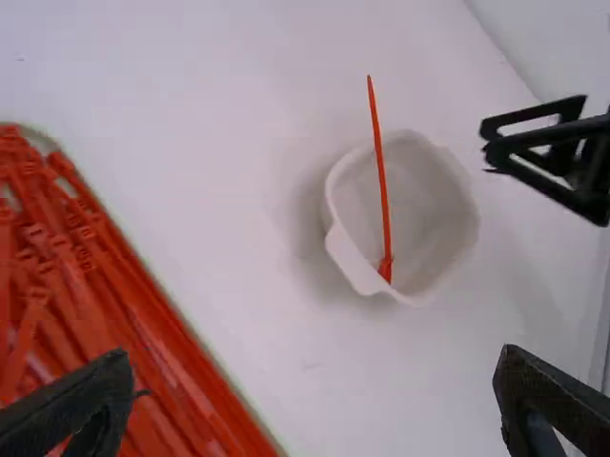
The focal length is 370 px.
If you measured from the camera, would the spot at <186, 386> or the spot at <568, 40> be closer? The nearer one is the spot at <186, 386>.
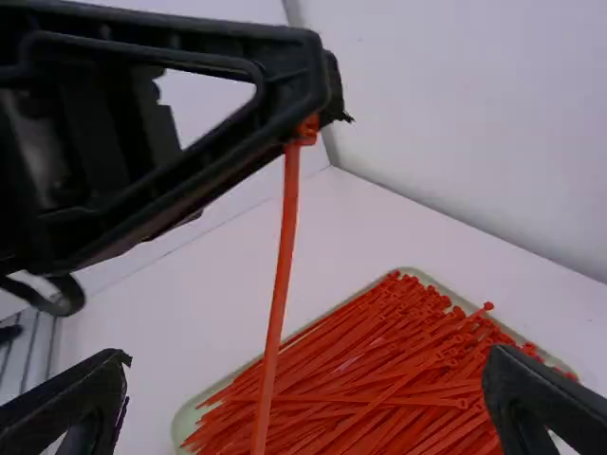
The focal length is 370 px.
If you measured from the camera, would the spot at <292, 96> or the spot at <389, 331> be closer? The nearer one is the spot at <292, 96>.
